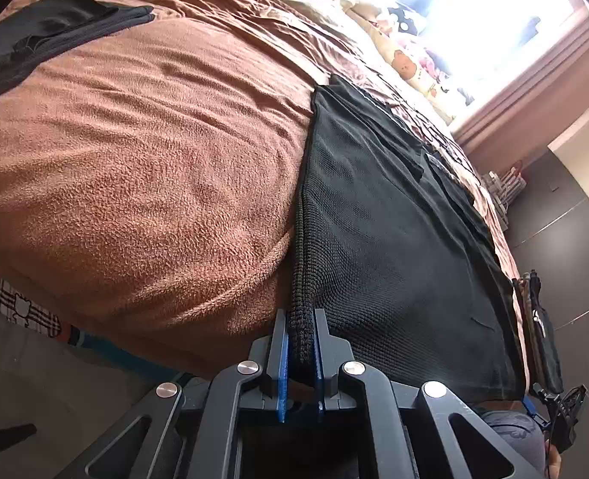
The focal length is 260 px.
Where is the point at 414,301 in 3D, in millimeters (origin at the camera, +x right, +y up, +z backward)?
(99, -50, -195)

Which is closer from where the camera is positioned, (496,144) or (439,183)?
(439,183)

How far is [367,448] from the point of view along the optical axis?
1.78 inches

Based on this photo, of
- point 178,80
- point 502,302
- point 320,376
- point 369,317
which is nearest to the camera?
point 320,376

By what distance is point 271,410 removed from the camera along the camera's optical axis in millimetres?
61

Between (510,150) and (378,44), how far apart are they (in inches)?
48.75

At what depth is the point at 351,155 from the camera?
0.27 metres

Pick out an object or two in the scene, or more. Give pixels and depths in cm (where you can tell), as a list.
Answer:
- brown blanket [146,157]: 13.1 cm
- folded dark garment [39,37]
- black knit garment [381,225]: 22.9 cm

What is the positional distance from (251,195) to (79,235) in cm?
10.6

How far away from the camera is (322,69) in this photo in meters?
0.53

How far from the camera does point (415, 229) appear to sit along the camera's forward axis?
0.895ft

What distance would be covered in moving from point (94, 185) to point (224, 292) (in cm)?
8.7

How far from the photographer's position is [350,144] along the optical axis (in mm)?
282

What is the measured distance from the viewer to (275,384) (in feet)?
0.23

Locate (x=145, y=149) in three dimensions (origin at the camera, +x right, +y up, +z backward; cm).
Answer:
(-8.9, 5.4, -13.3)

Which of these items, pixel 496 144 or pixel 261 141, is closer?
pixel 261 141

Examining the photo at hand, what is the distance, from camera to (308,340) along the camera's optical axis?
102mm

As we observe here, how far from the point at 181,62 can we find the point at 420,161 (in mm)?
453
